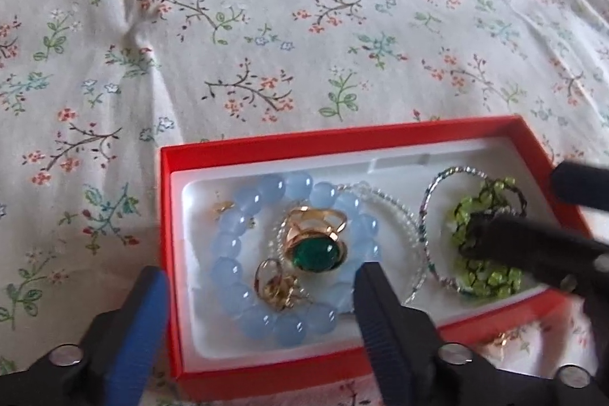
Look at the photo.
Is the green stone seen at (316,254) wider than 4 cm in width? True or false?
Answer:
false
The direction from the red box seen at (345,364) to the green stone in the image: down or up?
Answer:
up
